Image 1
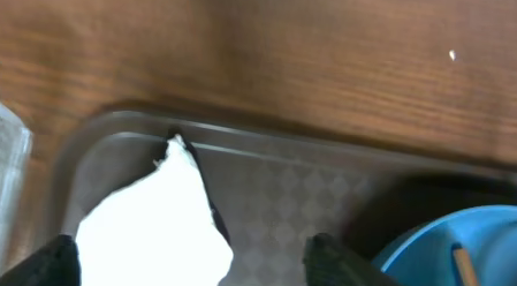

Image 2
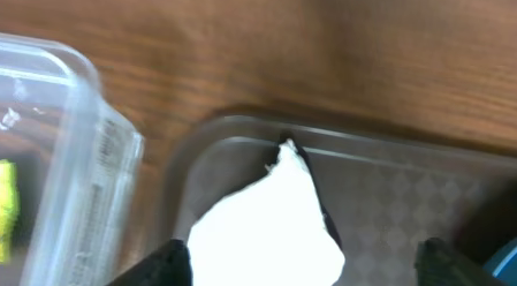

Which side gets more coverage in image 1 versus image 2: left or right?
right
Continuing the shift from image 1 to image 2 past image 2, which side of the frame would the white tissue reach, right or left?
right
